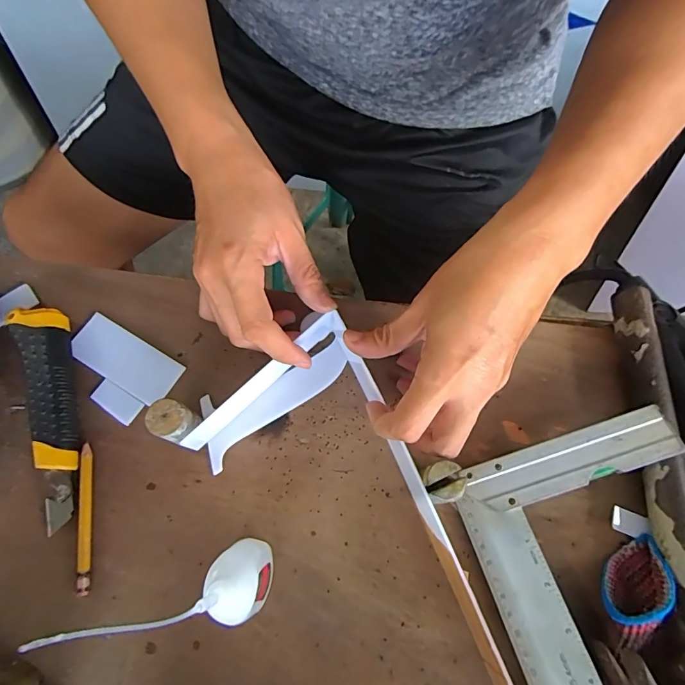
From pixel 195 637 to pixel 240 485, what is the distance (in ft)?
0.31

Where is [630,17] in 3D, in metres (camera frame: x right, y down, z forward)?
(0.176, -0.199, 0.262)

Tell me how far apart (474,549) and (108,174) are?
1.670 feet

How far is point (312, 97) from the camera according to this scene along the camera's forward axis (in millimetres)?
403

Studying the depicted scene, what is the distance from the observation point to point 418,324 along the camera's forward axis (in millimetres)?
275

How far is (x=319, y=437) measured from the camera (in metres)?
0.32

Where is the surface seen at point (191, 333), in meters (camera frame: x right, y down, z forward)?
(-0.123, -0.007, 0.350)

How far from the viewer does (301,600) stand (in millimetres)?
284

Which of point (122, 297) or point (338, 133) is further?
point (338, 133)

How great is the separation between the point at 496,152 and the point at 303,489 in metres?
0.36

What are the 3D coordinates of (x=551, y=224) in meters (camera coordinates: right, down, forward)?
(0.117, -0.066, 0.240)

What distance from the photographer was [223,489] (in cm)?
30.7

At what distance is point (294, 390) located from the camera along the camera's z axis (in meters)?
0.33

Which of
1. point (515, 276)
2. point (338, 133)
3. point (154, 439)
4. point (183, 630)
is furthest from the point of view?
point (338, 133)

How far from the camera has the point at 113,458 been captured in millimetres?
313

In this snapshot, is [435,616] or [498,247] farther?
[435,616]

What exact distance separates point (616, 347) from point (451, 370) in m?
0.19

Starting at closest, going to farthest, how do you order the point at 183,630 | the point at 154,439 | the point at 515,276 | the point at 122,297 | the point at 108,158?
the point at 515,276 → the point at 183,630 → the point at 154,439 → the point at 122,297 → the point at 108,158

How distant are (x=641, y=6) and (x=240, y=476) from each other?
39.6 centimetres

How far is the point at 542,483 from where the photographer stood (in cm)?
29.0

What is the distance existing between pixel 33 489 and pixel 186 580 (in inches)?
5.16

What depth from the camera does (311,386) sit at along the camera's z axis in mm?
334

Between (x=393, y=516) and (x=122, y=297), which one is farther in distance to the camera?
(x=122, y=297)
